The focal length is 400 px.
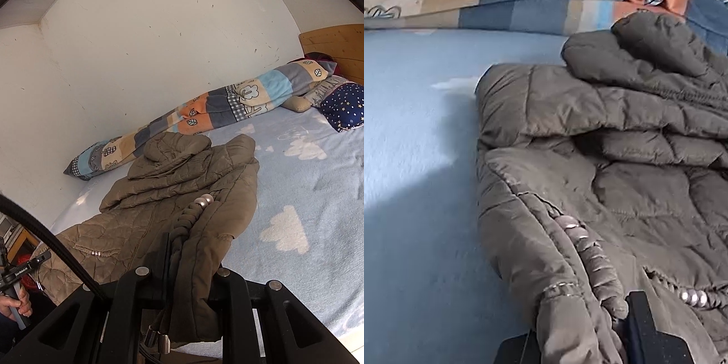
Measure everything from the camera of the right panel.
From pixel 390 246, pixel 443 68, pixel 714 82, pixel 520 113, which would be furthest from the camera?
pixel 443 68

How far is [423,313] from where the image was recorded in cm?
26.6

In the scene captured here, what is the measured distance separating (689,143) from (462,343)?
293mm

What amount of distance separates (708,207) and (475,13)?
663 mm

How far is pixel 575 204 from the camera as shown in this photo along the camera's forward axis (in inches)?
11.91

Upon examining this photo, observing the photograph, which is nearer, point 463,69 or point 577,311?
point 577,311

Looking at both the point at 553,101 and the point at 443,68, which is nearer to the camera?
the point at 553,101

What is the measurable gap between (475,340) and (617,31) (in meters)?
0.434

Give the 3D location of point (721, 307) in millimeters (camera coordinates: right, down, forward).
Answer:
(121, 88, 248)

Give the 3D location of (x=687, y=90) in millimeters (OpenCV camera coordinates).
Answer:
(159, -107, 427)

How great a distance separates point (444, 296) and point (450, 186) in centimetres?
12.9

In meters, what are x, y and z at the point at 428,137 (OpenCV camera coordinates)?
(-0.136, -0.051, 0.445)

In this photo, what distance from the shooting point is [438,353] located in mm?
241

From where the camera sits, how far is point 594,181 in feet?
1.144

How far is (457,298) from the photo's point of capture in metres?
0.279

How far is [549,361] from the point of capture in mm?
85

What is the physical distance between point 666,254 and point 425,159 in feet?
0.874

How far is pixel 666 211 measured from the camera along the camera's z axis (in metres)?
0.323

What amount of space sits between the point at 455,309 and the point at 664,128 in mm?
265

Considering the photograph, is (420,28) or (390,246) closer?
(390,246)

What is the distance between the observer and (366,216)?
13.35 inches

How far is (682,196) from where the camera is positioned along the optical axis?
0.341 meters

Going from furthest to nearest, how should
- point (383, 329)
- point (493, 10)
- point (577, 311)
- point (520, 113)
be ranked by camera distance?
point (493, 10)
point (520, 113)
point (383, 329)
point (577, 311)
